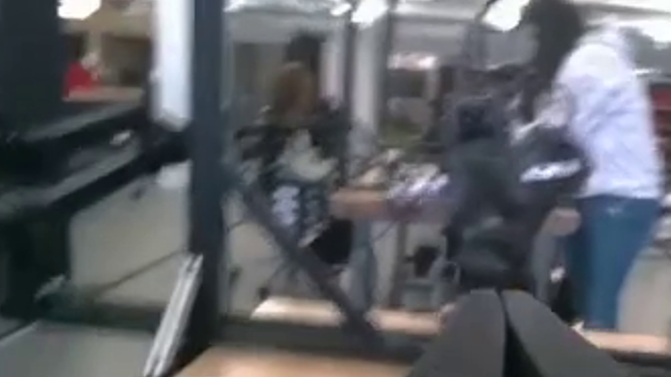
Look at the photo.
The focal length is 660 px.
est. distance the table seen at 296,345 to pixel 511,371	31 inches
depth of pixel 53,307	37 inches
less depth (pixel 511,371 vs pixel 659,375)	pixel 511,371
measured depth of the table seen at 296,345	33 inches
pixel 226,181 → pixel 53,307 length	12 inches
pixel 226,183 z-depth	32 inches
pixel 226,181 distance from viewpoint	32 inches
